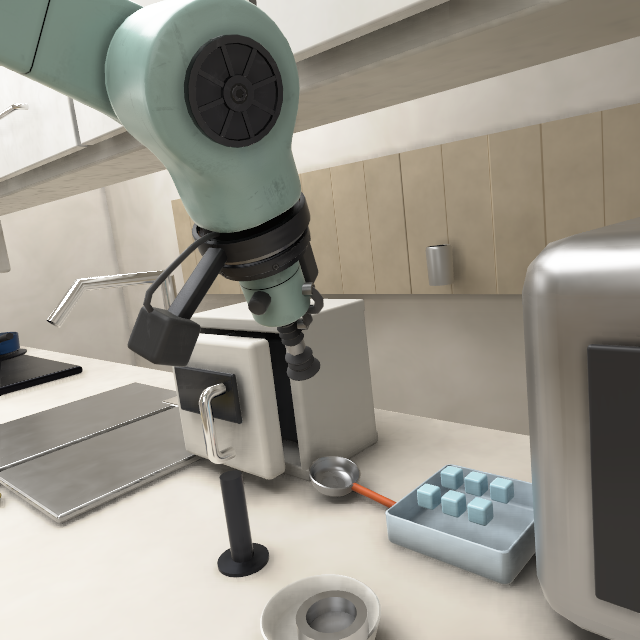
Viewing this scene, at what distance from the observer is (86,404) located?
123.2cm

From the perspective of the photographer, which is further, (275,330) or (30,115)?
(30,115)

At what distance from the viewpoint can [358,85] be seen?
84.7cm

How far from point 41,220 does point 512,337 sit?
3.001 meters

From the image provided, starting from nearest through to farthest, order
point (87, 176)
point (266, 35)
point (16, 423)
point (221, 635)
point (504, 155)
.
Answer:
1. point (266, 35)
2. point (221, 635)
3. point (16, 423)
4. point (87, 176)
5. point (504, 155)

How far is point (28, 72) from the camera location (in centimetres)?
27.9

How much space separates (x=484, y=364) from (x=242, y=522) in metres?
1.717

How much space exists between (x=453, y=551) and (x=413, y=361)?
6.045 ft

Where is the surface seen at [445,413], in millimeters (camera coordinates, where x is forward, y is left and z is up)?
(2308, -525, -391)

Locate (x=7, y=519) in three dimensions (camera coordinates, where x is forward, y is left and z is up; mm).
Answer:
(760, 430, -275)

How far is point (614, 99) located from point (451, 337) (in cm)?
98.6

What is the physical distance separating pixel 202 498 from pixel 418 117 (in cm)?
178.3

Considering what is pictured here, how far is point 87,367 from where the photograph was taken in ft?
5.544

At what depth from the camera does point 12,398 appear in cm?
142.0

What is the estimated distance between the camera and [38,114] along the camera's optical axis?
4.362 feet

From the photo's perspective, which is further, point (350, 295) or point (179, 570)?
point (350, 295)

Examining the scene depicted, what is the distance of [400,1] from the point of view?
64.0cm

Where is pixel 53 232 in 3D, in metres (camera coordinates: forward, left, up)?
(3.600, 1.738, 0.571)

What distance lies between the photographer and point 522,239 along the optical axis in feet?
6.133

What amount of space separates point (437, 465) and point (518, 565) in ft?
0.823

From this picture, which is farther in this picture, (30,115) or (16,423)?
(30,115)

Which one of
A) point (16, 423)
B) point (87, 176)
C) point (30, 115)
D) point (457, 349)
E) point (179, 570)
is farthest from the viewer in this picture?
point (457, 349)

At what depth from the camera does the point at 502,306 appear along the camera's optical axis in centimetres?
204.1
